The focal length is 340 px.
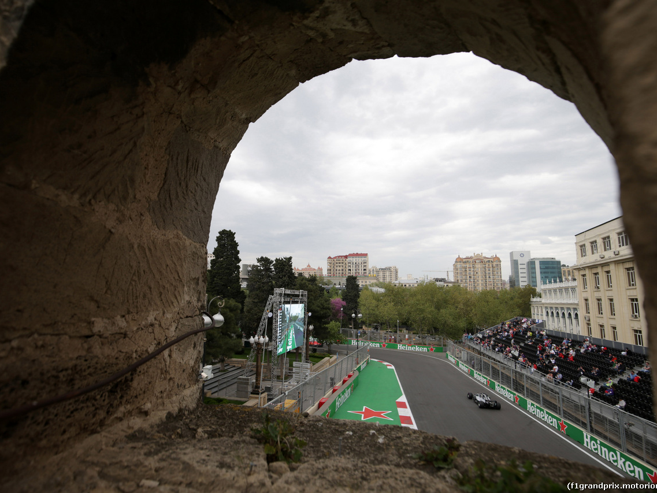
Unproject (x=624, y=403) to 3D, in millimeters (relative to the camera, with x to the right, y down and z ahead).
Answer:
(9579, 5075, 10733)

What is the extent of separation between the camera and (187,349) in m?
2.17

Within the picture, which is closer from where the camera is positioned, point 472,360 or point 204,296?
point 204,296

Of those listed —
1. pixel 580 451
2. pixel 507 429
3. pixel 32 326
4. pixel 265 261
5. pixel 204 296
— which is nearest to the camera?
pixel 32 326

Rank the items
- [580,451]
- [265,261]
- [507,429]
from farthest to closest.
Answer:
[265,261] → [507,429] → [580,451]

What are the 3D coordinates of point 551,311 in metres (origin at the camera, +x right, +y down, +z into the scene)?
(22.26, 6.51, 33.28)

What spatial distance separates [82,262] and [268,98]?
1.37 meters

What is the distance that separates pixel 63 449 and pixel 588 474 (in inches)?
82.8

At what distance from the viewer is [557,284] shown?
32127 millimetres

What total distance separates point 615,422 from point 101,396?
11546 mm

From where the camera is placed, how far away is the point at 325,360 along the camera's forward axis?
2274 centimetres

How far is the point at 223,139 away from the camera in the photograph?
7.22ft

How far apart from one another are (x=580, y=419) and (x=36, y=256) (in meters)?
13.5

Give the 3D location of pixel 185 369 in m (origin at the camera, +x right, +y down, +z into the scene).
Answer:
(-0.89, 0.77, 2.14)

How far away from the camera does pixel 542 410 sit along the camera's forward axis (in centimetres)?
1231

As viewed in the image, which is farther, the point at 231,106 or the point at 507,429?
the point at 507,429

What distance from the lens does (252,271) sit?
124 ft

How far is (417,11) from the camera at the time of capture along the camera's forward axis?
4.72 ft

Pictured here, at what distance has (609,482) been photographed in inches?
47.0

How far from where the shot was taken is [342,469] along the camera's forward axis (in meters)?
1.45

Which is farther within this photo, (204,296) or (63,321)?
(204,296)

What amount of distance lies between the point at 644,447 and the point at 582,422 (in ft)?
8.77

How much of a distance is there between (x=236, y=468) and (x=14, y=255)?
1163 mm
